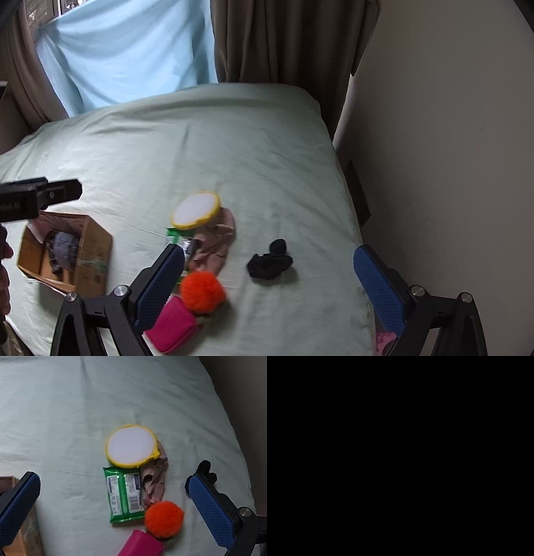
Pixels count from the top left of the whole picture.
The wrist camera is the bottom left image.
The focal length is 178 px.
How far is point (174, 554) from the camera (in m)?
0.273
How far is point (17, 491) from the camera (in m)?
0.082
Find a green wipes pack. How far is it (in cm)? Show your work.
Position in the image: (125, 494)
Opposite edges: (107, 495), (141, 491)
Apparent size = sqrt((141 - 107)^2 + (495 - 491)^2) = 34 px
Physical size ≈ 6.2 cm
Distance from the camera = focal length * physical size / apparent size = 178 * 6.2 / 34 = 32.5 cm
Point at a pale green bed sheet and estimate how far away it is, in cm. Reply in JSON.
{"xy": [29, 409], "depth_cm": 39.4}
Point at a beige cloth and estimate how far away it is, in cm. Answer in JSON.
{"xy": [156, 481], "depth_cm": 32.9}
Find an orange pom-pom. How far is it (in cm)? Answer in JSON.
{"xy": [163, 518], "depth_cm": 26.6}
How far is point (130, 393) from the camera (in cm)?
45.5
